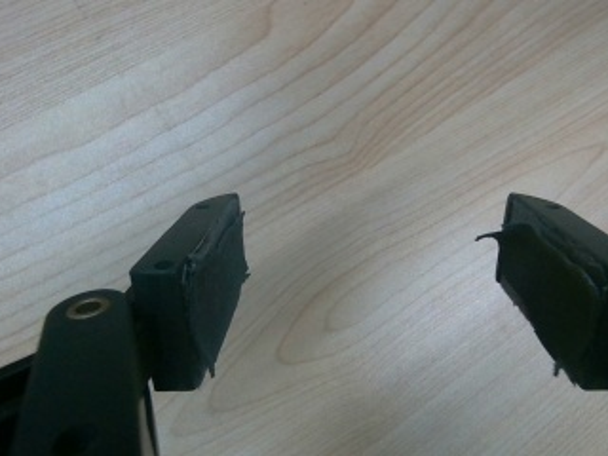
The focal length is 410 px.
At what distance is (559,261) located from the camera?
0.079 meters

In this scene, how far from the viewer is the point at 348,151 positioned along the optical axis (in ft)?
0.563

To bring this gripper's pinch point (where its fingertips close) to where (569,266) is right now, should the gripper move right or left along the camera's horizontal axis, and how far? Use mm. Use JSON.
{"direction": "right", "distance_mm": 32}

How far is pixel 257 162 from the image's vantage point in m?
0.169

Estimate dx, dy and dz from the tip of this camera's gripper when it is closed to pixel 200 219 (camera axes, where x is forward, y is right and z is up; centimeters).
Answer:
(-1.5, -4.3, 0.4)

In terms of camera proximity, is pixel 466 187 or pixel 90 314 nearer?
pixel 90 314

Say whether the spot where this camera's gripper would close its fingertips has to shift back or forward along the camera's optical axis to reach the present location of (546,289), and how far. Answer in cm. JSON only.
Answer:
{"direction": "back", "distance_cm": 2.6}

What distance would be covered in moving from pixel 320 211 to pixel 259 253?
0.096 feet

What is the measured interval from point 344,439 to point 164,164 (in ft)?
0.414

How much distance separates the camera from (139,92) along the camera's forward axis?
171mm

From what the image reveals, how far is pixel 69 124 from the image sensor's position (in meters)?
0.168

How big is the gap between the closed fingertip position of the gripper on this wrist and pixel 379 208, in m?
0.060

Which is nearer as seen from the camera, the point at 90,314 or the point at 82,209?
the point at 90,314

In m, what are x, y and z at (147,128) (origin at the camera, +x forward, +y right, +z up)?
(0.169, -0.061, 0.039)

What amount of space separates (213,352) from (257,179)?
0.304 feet

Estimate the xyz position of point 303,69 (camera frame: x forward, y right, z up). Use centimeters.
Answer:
(17.6, 0.0, 6.8)

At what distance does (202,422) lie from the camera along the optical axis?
0.499ft

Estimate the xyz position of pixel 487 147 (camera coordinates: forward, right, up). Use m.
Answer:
(0.175, 0.081, 0.036)

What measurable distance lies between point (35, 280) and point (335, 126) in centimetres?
12.7

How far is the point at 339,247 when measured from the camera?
16.5cm

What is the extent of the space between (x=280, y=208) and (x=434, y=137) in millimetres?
73

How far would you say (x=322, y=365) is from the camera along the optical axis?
15.7cm

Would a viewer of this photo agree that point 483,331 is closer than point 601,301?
No

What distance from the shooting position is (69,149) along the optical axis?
166 mm

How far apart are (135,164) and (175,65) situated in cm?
4.4
